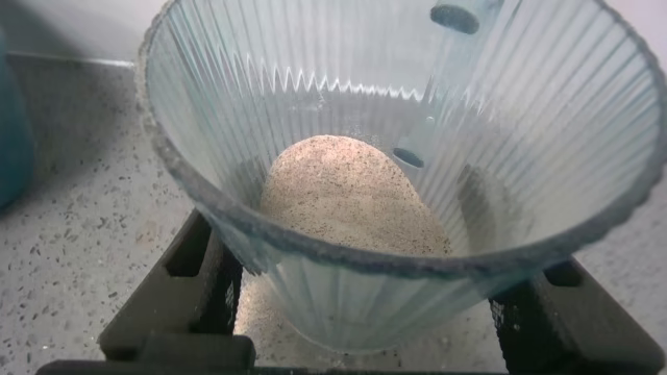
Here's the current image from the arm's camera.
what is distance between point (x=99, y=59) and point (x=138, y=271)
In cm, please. 18.3
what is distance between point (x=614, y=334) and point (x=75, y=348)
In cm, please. 19.6
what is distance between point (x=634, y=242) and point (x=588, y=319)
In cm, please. 19.0
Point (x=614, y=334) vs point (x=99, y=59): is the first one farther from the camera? No
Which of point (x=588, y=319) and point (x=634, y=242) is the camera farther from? point (x=634, y=242)
